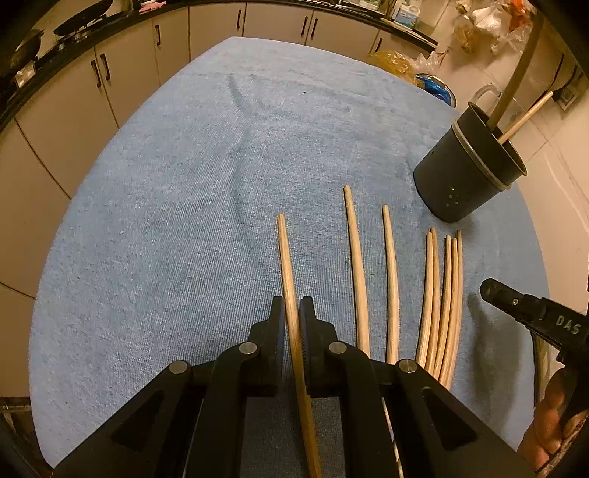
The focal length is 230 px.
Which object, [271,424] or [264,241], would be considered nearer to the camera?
[271,424]

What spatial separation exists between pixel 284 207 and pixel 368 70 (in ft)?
1.286

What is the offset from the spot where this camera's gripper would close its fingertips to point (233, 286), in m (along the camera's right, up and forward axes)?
(-0.034, 0.010, -0.003)

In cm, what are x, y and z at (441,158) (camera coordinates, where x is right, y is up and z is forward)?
(13.2, 7.6, 15.8)

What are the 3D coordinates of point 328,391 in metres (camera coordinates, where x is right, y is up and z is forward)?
(0.013, -0.051, 0.066)

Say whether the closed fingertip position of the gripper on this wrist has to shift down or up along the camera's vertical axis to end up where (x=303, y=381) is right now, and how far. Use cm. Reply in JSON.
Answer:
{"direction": "down", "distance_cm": 4.2}

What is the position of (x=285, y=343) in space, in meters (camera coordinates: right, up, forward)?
(-0.004, -0.056, 0.120)

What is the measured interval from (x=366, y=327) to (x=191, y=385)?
104 millimetres

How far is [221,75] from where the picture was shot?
22.4 centimetres

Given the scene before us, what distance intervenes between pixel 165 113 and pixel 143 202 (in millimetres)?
116

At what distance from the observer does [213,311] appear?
0.120 metres

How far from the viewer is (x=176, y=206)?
0.141 metres

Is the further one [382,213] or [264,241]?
[382,213]

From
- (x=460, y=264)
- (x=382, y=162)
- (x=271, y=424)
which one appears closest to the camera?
(x=271, y=424)

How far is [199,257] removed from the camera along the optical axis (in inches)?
5.14

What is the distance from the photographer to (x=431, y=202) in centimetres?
18.4

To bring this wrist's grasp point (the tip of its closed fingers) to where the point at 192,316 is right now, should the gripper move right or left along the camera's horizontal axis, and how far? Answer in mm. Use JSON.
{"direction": "left", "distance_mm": 57}

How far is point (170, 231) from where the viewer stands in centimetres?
13.3

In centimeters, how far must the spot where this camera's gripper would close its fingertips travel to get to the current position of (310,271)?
2.4

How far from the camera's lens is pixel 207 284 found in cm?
12.5

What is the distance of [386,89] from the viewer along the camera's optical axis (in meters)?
0.296

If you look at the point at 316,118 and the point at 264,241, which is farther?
the point at 316,118

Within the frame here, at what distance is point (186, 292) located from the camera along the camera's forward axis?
120 millimetres

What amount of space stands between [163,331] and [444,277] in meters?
0.211

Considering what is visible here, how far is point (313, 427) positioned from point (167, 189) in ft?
0.605

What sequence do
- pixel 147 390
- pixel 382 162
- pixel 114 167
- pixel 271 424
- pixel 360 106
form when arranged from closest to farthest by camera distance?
pixel 147 390, pixel 271 424, pixel 114 167, pixel 382 162, pixel 360 106

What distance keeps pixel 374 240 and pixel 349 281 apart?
3.9 cm
